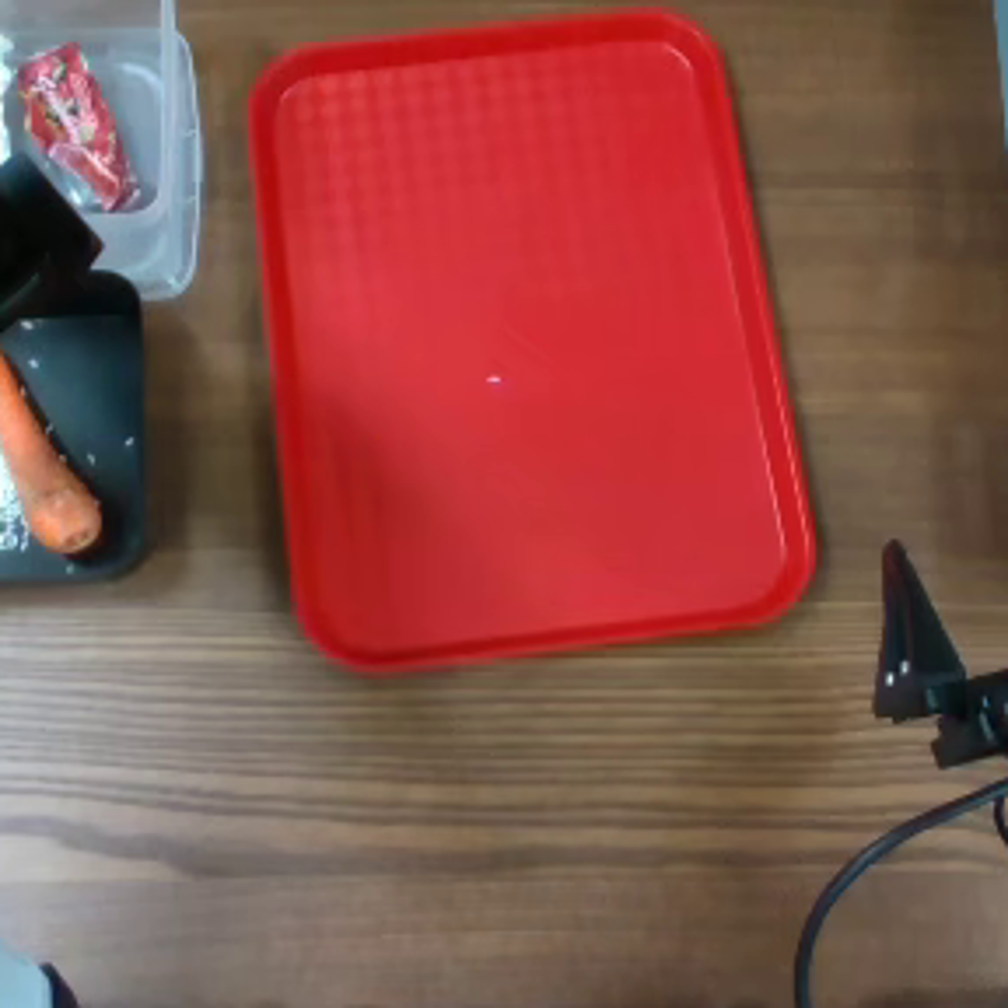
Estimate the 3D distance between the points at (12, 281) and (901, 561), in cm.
43.2
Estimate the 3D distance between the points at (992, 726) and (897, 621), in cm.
7.5
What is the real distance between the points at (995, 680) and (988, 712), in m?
0.015
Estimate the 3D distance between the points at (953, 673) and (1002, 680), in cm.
2.1
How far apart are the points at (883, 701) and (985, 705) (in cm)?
5.9
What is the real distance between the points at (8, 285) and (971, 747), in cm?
48.6
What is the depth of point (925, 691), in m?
0.675
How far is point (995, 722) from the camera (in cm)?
67.2
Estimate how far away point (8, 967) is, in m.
0.664
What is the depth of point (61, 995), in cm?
70.6
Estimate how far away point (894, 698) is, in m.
0.715
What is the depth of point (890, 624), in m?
0.730
